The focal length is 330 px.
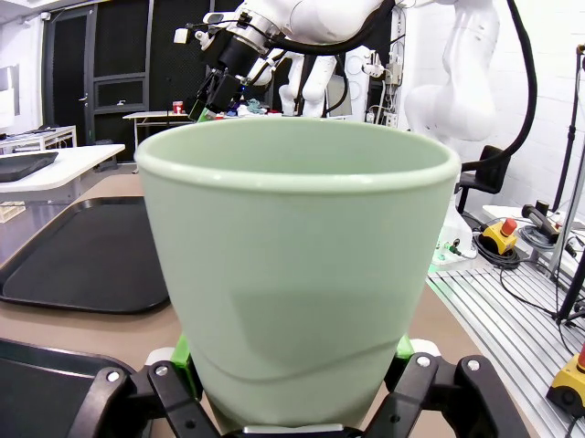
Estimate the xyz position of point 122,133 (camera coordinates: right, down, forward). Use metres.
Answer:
(-2.390, -1.288, 4.140)

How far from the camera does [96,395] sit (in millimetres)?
77

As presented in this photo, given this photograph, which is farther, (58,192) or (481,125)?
(58,192)

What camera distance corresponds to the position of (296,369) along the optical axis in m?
0.074

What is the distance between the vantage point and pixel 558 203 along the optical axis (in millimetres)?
1042

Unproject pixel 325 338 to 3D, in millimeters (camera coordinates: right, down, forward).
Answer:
(7, 25, 69)

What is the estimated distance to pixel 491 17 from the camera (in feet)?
1.744

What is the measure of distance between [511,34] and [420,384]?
139.48 inches

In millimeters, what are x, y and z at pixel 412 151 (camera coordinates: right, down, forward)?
(38, -23, 98)

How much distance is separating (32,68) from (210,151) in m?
5.249

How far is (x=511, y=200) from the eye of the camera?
2.497 meters

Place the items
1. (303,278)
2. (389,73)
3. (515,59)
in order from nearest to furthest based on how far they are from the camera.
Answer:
(303,278)
(515,59)
(389,73)

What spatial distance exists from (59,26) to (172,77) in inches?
82.06

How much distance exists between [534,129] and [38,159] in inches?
127.27

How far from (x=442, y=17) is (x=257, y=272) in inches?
170.38

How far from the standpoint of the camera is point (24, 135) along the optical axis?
2.912 m

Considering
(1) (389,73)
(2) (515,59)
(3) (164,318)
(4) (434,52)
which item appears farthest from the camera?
(1) (389,73)

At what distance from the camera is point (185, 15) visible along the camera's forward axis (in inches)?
143.08

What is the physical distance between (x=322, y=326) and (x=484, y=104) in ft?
2.226

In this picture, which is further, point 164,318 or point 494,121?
point 494,121

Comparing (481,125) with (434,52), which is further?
(434,52)

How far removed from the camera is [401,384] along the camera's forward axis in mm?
86

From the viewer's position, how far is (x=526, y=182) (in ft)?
7.596
